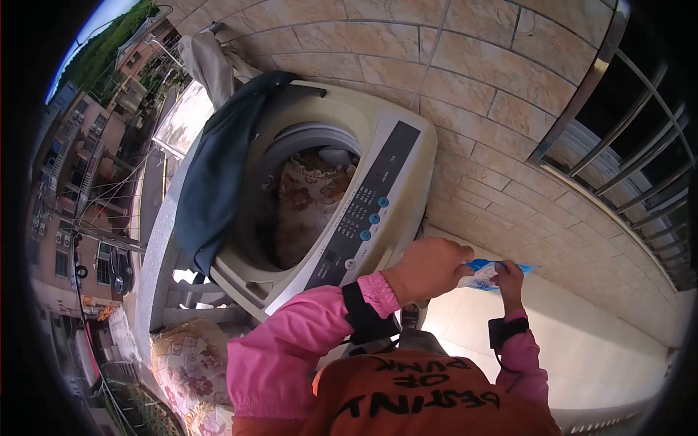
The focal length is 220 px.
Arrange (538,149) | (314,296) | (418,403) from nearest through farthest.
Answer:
1. (418,403)
2. (314,296)
3. (538,149)

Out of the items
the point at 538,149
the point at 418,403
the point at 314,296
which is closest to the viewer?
the point at 418,403

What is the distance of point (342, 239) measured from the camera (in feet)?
1.254

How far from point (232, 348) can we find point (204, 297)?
44.61 inches

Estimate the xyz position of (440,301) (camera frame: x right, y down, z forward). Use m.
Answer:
(0.428, 0.468, 1.171)

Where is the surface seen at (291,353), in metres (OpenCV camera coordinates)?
(-0.087, 0.156, 0.219)

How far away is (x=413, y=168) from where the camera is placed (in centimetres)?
41.8

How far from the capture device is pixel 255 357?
7.25 inches

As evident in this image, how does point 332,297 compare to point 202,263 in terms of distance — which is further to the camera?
point 202,263

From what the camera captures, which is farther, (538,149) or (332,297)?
(538,149)

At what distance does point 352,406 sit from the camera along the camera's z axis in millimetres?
177

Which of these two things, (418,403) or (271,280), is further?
(271,280)

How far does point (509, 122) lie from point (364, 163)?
1.086 ft

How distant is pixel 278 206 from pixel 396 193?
53.3 cm

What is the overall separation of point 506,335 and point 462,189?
0.544 metres

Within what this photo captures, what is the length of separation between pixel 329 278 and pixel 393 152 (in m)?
0.260

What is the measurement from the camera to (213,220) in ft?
1.369

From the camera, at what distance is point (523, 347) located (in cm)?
31.9

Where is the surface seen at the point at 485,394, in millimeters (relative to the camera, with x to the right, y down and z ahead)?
(158, 230, 194)

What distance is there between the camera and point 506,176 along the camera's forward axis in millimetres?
547

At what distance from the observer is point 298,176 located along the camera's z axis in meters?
0.735

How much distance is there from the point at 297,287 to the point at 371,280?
0.556 feet

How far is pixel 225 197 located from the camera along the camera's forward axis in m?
0.426
